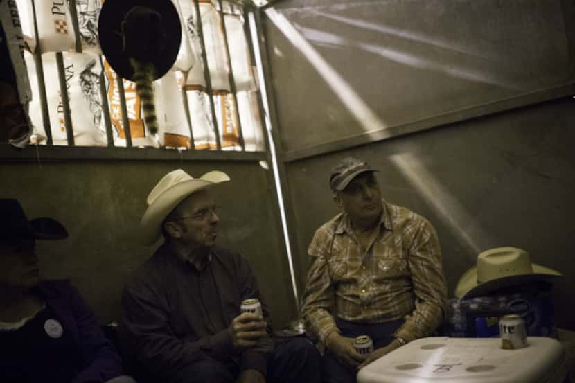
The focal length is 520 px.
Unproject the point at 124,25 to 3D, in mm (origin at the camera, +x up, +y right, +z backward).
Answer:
(1077, -1057, -3361)

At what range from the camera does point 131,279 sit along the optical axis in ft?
9.93

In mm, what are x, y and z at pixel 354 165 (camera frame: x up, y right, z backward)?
(169, 428, -3324)

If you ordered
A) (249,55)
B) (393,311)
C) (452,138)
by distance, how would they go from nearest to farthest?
(393,311)
(452,138)
(249,55)

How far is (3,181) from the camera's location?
2863 mm

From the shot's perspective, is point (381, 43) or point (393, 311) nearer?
point (393, 311)

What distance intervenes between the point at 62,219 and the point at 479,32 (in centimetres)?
310

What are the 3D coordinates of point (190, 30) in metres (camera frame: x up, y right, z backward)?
(1.29, -0.78, -4.16)

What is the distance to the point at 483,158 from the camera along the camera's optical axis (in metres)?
3.81

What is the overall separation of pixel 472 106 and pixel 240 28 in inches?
86.3

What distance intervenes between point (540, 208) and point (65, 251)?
3.14 m

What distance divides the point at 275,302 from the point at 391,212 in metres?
1.64

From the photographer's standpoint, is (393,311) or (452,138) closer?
(393,311)

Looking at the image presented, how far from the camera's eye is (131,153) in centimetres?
355

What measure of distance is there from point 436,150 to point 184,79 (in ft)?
6.63

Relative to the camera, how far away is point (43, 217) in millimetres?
2826

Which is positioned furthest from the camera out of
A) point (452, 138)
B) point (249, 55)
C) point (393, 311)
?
point (249, 55)

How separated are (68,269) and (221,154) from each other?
159 cm

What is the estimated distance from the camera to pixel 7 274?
2.45 metres

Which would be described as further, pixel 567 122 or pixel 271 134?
pixel 271 134

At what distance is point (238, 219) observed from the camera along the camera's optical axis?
4375 millimetres

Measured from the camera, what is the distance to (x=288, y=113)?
4.82 meters

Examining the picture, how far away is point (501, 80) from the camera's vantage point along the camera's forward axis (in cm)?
368
